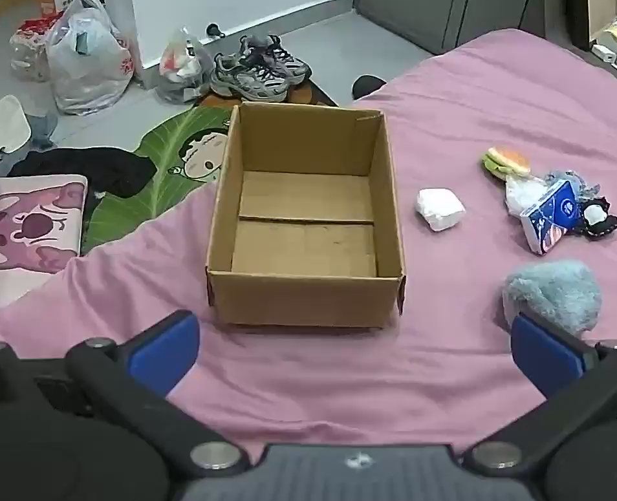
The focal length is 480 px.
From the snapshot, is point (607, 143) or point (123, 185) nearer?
point (607, 143)

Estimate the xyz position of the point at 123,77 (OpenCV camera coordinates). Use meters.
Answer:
(-0.550, -0.486, 1.265)

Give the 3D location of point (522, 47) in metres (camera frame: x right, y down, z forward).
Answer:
(0.362, -0.342, 0.708)

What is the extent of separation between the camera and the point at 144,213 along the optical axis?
3.441 feet

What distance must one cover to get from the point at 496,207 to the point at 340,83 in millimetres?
1002

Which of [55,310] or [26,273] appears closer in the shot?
[55,310]

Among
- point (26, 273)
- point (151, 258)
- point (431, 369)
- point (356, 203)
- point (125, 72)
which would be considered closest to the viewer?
point (431, 369)

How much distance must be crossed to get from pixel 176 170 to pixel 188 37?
1.190 feet

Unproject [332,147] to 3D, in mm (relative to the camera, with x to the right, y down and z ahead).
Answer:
(24, -106, 489)

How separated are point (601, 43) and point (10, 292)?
1291 mm

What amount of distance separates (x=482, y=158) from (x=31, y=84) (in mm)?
1452

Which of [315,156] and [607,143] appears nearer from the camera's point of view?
[315,156]

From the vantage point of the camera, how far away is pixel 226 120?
1.250 metres

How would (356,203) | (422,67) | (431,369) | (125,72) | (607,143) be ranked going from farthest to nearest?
1. (125,72)
2. (422,67)
3. (607,143)
4. (356,203)
5. (431,369)

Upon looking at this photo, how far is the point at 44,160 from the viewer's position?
40.43 inches

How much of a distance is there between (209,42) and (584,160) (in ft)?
3.900

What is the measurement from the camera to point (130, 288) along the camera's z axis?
415mm

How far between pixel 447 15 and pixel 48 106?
1.312 metres

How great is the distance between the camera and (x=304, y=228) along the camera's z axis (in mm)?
479

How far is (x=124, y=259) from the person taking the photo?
43.5 centimetres

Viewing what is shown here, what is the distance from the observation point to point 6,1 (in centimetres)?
166.9

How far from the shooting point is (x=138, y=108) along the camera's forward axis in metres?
1.284

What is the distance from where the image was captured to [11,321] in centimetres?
40.3
